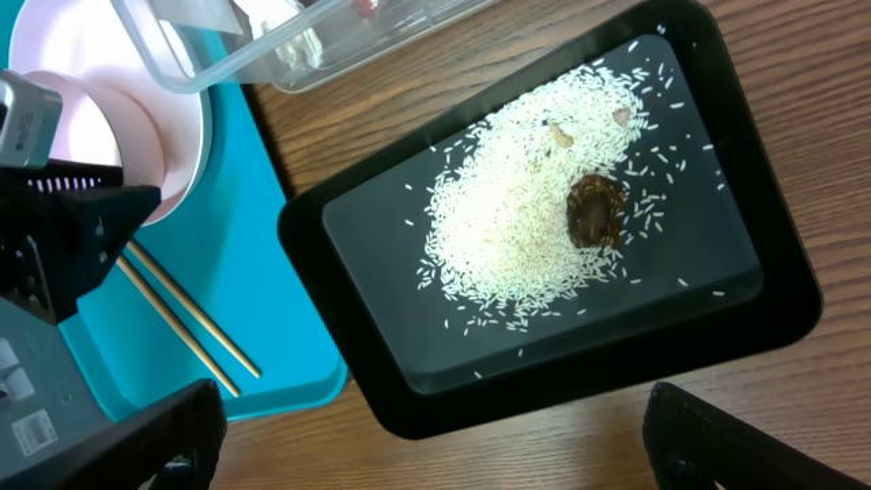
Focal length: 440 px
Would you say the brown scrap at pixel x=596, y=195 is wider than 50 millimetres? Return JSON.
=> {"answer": false}
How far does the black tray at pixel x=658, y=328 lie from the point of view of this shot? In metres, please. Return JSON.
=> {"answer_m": 0.276}
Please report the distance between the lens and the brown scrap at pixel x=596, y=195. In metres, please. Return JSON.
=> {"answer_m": 0.262}
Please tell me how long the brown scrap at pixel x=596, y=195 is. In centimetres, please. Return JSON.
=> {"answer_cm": 4.3}
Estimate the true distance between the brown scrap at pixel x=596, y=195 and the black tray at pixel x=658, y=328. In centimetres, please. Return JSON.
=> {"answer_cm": 9.4}
